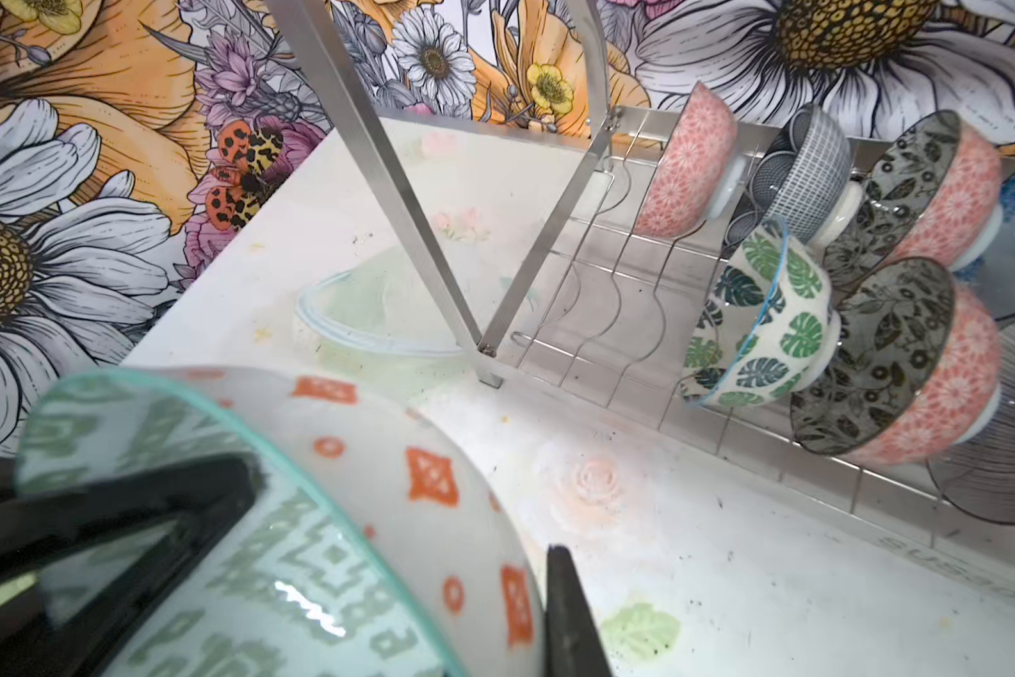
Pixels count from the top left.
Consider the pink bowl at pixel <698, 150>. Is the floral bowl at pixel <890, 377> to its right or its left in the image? Right
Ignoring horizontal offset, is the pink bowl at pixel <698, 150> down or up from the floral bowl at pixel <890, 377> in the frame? Up
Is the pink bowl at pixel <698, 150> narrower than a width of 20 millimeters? No
